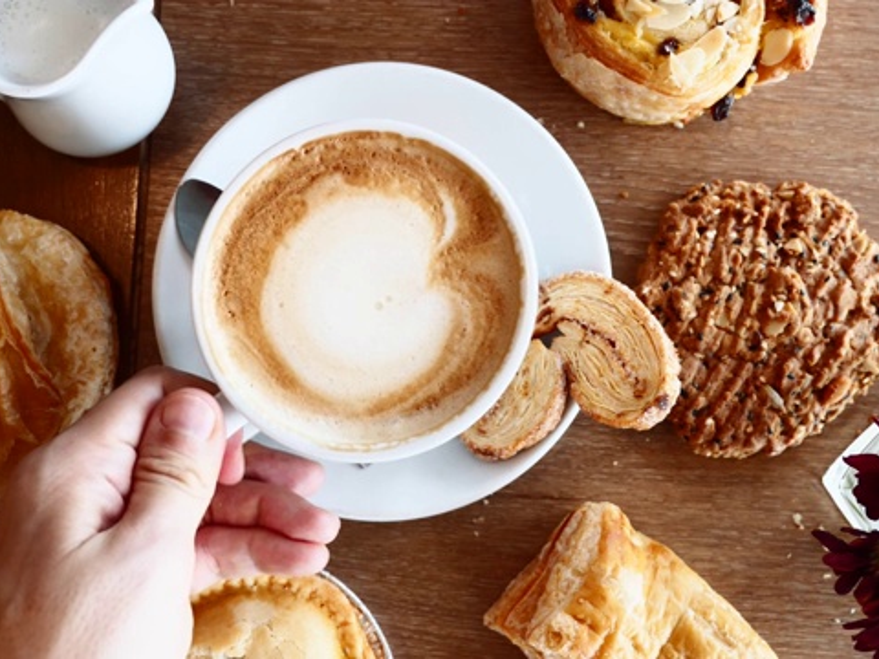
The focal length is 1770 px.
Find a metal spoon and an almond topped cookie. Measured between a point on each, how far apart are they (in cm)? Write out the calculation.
Metal spoon: at (196, 216), depth ≈ 58.7 cm
Almond topped cookie: at (770, 313), depth ≈ 62.8 cm
Offset across the image ≈ 20.0 cm
Depth offset = 62.8 - 58.7 = 4.1 cm
Straight-line distance = √(offset across the image² + depth offset²) = √(20.0² + 4.1²) = 20.4 cm
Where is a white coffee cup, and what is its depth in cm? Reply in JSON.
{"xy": [365, 291], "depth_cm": 55.4}
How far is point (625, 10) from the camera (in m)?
0.601
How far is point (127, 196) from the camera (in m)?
0.646
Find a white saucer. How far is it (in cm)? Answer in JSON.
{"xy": [489, 143], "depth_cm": 59.7}
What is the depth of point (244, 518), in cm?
61.1
